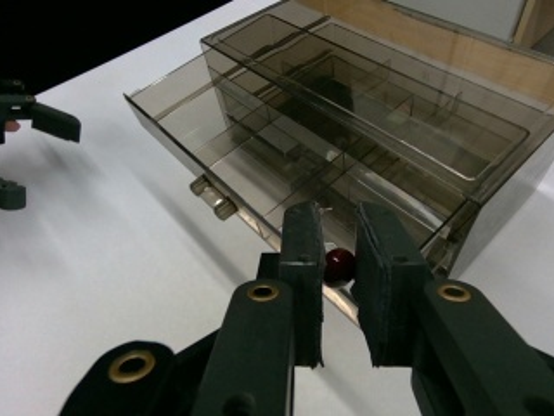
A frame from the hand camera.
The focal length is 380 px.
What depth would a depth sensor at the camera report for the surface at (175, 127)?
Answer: Somewhere near 30.1 centimetres.
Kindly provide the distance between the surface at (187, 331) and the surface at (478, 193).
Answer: approx 20.0 centimetres
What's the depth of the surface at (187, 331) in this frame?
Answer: Maybe 25.9 centimetres.
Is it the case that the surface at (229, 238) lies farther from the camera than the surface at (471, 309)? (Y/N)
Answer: Y
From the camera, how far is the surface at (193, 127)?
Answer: Depth: 31.0 centimetres.
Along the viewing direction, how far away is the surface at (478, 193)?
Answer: Roughly 16.4 centimetres.
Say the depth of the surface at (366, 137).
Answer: The surface at (366, 137) sits about 19.9 centimetres away.
